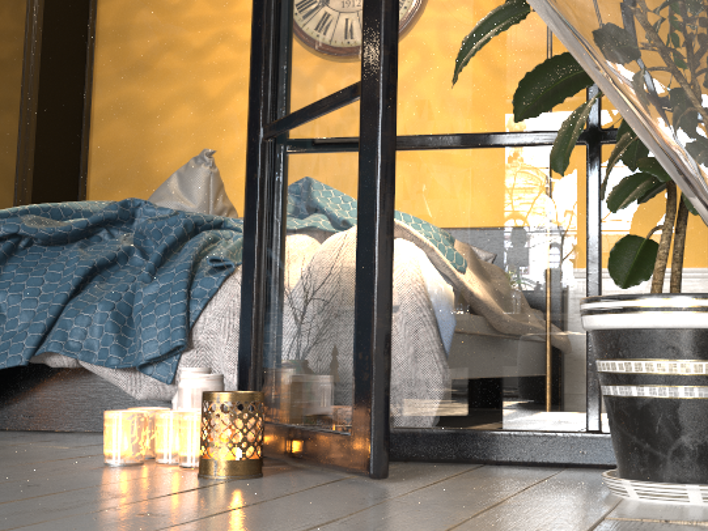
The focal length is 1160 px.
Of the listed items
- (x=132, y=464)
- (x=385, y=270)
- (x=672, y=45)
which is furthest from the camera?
(x=132, y=464)

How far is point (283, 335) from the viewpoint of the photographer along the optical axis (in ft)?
7.39

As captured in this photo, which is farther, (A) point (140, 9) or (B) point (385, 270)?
(A) point (140, 9)

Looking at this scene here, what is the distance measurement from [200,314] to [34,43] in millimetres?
2810

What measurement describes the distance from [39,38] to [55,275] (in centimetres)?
247

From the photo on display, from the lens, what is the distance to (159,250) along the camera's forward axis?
305 cm

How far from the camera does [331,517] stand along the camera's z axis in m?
1.48

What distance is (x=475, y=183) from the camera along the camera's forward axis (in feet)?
7.52

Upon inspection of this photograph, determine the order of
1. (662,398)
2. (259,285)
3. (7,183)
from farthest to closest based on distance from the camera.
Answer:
(7,183) → (259,285) → (662,398)

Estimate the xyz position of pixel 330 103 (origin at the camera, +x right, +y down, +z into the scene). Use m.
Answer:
(-0.04, -0.29, 2.09)

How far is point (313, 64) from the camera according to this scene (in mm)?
2198

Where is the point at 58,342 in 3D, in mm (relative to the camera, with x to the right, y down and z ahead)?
(-722, 186, 2956)

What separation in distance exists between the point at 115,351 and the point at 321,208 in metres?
1.00

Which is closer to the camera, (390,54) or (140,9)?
(390,54)

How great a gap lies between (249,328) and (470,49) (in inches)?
33.0

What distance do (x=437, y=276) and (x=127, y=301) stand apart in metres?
1.03

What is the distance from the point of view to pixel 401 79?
7.75 ft

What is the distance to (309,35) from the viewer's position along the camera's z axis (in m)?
2.23

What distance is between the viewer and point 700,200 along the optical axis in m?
0.32

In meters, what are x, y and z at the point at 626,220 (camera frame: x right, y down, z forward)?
(0.52, -0.09, 2.18)

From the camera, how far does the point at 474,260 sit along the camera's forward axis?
2.28 meters

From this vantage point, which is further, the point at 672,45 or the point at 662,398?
the point at 662,398

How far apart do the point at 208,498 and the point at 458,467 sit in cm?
63
